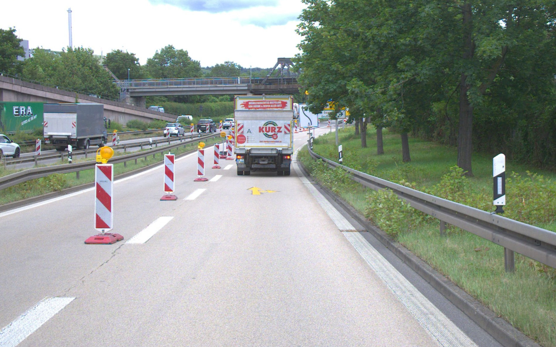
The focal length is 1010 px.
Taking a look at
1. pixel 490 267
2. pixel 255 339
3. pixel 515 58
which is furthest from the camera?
pixel 515 58

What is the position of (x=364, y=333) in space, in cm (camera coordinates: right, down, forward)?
(74, 135, 863)

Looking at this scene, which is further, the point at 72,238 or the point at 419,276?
the point at 72,238

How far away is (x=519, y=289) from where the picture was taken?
9.56 metres

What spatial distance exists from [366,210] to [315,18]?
2368 centimetres

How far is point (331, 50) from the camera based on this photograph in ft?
152

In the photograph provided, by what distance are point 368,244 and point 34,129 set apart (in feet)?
205

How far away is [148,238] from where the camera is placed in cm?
1714

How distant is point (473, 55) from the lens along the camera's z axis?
30.6 metres

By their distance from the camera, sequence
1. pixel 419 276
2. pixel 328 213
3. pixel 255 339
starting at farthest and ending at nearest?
pixel 328 213 → pixel 419 276 → pixel 255 339

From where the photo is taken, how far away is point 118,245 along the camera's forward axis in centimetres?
1601

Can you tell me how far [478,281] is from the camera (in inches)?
411

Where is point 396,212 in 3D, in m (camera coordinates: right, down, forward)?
(1.88, 0.62, 16.10)

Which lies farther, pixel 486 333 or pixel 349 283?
pixel 349 283

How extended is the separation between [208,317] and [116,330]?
3.35 feet

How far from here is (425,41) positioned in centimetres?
2913

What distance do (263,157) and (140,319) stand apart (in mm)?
34440

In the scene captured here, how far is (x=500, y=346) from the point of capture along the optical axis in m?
8.09

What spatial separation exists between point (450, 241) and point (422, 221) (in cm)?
357

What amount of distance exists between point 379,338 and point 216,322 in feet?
5.19

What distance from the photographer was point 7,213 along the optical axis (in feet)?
74.0

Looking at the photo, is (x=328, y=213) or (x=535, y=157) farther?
(x=535, y=157)

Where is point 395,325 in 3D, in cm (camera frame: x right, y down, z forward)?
(105, 135, 900)
